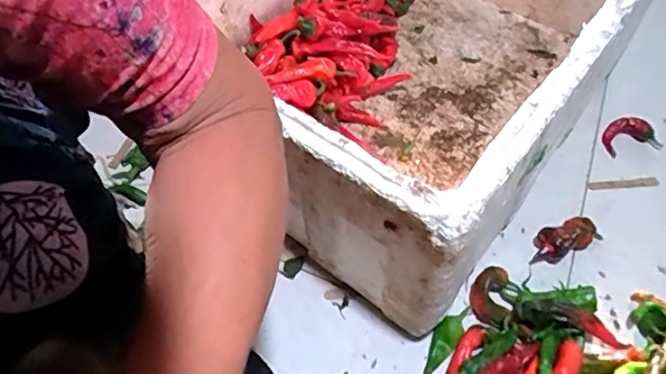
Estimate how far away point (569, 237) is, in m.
0.66
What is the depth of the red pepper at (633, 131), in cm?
79.7
